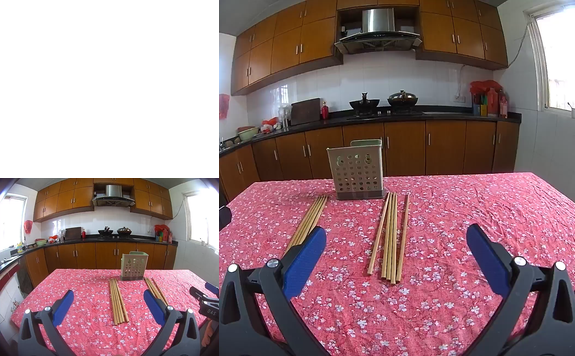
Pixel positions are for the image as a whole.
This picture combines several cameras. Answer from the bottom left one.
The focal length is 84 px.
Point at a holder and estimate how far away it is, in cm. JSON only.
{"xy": [133, 266], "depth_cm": 41.4}
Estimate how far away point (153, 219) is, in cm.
182.7
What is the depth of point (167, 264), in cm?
170.6
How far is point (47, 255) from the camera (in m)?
1.442
